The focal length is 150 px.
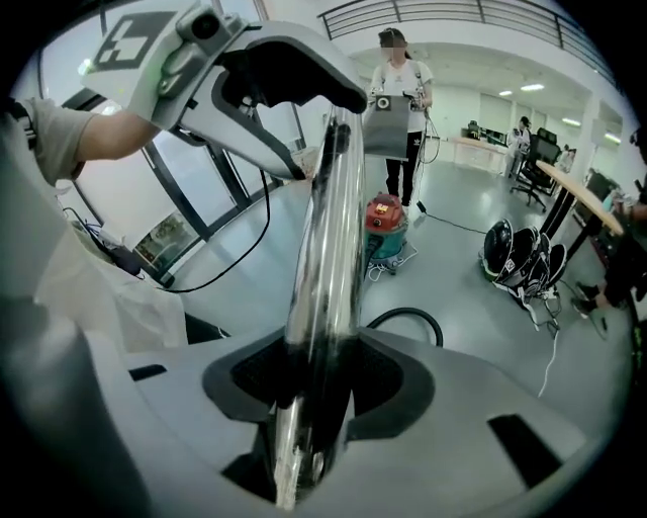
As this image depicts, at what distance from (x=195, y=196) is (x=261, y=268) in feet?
5.171

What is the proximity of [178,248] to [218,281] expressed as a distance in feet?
3.766

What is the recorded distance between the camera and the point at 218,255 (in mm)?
1712

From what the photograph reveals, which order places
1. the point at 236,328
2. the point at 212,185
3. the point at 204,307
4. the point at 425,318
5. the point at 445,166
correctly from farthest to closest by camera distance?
the point at 445,166 → the point at 212,185 → the point at 204,307 → the point at 236,328 → the point at 425,318

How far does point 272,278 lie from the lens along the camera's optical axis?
1.266 metres

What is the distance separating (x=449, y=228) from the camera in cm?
118.7

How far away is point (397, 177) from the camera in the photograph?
1.242m

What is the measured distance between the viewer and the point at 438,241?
1.124 meters

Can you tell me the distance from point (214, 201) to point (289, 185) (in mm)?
1358

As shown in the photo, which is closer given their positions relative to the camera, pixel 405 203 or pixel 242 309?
pixel 242 309

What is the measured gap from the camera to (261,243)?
5.482 ft

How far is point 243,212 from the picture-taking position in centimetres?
237.7

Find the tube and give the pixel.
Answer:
[330,252]

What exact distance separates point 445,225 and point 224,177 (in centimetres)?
288.7

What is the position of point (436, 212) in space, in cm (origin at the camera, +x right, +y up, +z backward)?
(124.7, 43.2, -137.1)

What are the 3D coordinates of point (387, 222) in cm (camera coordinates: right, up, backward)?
(39.5, 18.2, -83.0)

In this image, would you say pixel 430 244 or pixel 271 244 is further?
pixel 271 244

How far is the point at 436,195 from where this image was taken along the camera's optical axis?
1583mm
